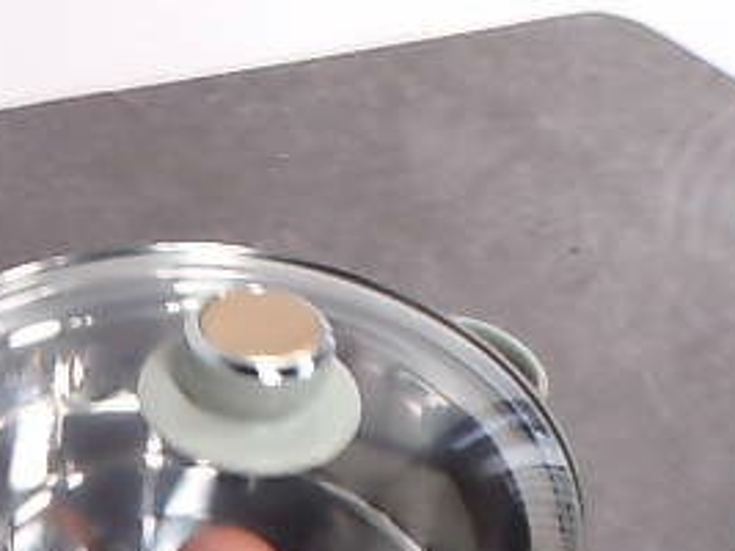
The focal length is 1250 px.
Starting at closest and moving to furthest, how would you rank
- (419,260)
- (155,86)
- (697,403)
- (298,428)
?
(298,428), (697,403), (419,260), (155,86)

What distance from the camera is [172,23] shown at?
889 mm

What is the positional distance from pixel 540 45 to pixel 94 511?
0.70 m

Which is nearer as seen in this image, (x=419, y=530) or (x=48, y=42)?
(x=419, y=530)

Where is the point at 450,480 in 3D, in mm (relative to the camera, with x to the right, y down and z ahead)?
(32, 80, 479)

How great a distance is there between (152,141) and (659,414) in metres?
0.37

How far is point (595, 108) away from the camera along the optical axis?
994 mm

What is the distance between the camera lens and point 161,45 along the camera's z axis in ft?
2.93

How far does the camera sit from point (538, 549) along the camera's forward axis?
1.361 ft

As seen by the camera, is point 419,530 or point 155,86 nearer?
point 419,530

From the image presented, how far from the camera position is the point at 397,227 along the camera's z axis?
800 millimetres

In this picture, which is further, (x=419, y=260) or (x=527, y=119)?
(x=527, y=119)

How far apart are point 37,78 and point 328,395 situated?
1.714ft

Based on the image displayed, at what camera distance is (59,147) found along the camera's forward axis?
811 millimetres

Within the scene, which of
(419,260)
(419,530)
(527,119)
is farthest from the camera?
(527,119)

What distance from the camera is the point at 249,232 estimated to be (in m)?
0.77

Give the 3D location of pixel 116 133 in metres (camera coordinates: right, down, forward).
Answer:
(-0.161, -0.091, 0.839)

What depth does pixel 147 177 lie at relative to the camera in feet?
2.63

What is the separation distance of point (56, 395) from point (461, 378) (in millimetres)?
151

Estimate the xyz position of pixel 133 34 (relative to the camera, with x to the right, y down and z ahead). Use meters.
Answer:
(-0.156, -0.162, 0.876)

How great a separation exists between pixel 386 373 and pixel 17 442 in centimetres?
13.8

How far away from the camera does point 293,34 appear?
96.0cm

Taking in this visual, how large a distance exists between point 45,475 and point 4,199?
12.38 inches
